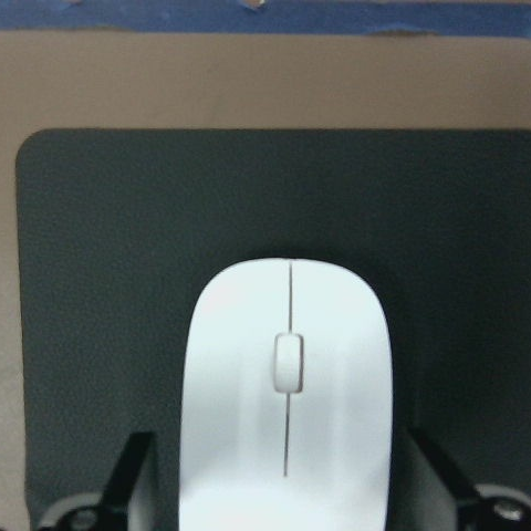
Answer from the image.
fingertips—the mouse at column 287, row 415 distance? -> The gap from the gripper tips to the mouse at column 287, row 415 is around 2.5 centimeters.
